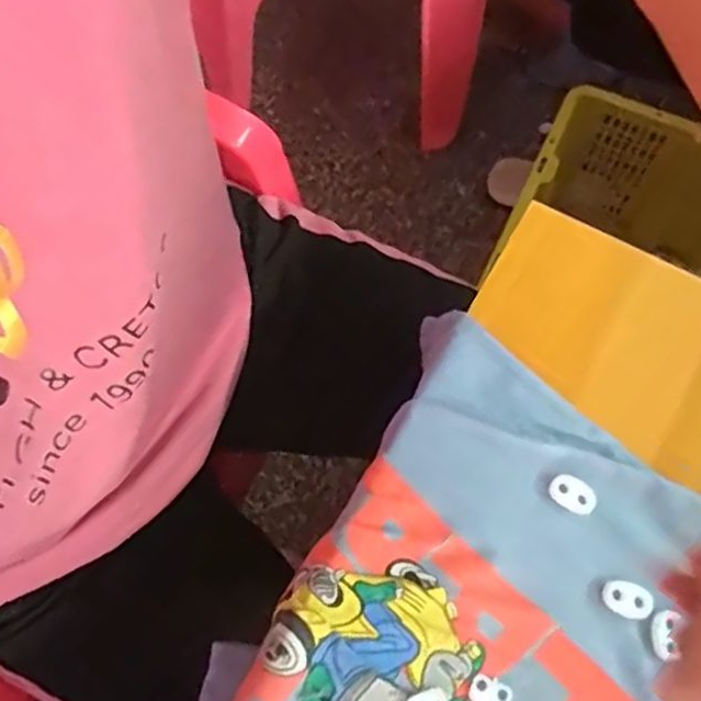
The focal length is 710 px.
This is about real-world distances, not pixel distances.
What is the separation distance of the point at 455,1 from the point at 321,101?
0.23 meters

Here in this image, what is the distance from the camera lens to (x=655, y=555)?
344mm

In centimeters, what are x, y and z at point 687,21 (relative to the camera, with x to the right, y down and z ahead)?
(10.8, -10.6, 22.8)

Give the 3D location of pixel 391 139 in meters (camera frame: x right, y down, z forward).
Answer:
(0.060, -0.309, 1.044)

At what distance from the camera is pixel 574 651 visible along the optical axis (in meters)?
0.34

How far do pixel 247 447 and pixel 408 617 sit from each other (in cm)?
24.4

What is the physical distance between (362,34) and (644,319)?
0.78 metres

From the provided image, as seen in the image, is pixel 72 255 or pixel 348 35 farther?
pixel 348 35

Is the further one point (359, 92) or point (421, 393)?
point (359, 92)

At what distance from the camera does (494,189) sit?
39.25 inches

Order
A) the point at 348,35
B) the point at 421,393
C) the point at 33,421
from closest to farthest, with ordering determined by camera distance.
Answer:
the point at 33,421 < the point at 421,393 < the point at 348,35

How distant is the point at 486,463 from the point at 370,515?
0.07 metres

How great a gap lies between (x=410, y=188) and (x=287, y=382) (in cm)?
55.8

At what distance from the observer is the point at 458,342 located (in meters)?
0.39

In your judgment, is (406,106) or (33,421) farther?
(406,106)

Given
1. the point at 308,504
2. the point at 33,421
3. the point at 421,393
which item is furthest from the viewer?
the point at 308,504

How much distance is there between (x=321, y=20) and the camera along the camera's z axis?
1033mm

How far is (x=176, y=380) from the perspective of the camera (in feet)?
1.33

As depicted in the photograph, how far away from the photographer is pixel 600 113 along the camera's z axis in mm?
793

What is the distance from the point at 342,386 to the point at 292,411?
0.148 ft

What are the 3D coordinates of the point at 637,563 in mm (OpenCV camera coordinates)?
(138, 102, 344)

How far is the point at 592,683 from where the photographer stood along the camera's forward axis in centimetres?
33.5

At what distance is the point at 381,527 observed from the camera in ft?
1.17
